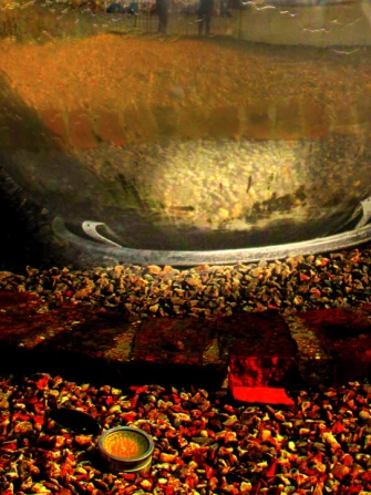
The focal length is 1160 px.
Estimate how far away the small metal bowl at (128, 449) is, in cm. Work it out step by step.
Edge pixels: (97, 449), (154, 449)
Physical size ≈ 14.2 cm
Size in pixels = 154 - 97 = 57 px
Depth = focal length * physical size / size in pixels = 1160 * 14.2 / 57 = 289.0 cm
